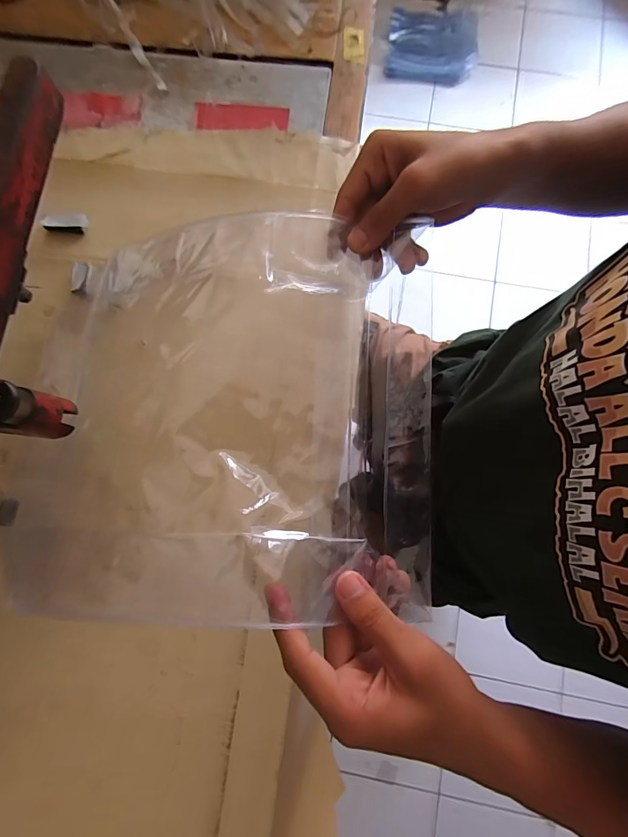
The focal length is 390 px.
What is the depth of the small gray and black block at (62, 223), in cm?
34.7
